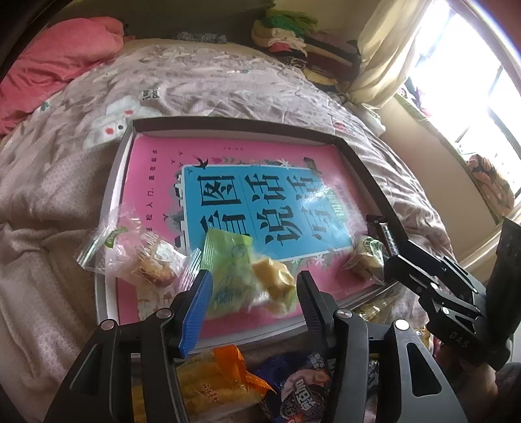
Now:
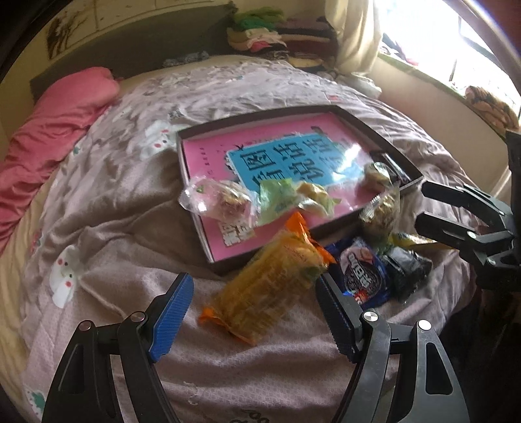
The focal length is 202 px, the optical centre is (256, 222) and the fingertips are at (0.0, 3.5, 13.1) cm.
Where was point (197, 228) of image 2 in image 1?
[98, 294]
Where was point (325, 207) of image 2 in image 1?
[286, 304]
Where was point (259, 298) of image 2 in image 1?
out of view
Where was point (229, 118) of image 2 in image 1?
[208, 118]
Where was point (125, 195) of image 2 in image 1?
[42, 201]
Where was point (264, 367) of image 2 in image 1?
out of view
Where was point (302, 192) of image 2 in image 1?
[260, 278]
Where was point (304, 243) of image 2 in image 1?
[233, 387]
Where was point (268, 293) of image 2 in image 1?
out of view
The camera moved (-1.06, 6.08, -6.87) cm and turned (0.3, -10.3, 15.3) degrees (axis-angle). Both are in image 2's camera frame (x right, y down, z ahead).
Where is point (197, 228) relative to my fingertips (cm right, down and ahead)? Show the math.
In image 1: (98, 294)
Lens distortion: too large to triangulate
Depth by eye ≈ 16.4 cm
Right of the camera = (x - centre x) × depth / focal length = (197 - 256) × 16.4 / 202 = -4.8 cm
Down from the camera = (y - centre y) × depth / focal length = (228 - 222) × 16.4 / 202 = 0.5 cm
Offset = (right, down, depth) - fingertips = (-4.8, 0.5, 16.4) - (0.0, 3.5, 13.1) = (-4.8, -3.0, 3.3) cm
Is that point where the fingertips would close? no
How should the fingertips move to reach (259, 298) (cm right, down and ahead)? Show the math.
In image 1: out of view, so can't triangulate
Depth by eye ≈ 12.7 cm
Right of the camera ≈ 0.2 cm
Down from the camera ≈ 5.0 cm
Offset = (right, down, depth) - fingertips = (0.2, 5.0, 12.7) - (0.0, 3.5, 13.1) = (0.2, 1.5, -0.4) cm
Is that point where the fingertips would close? maybe
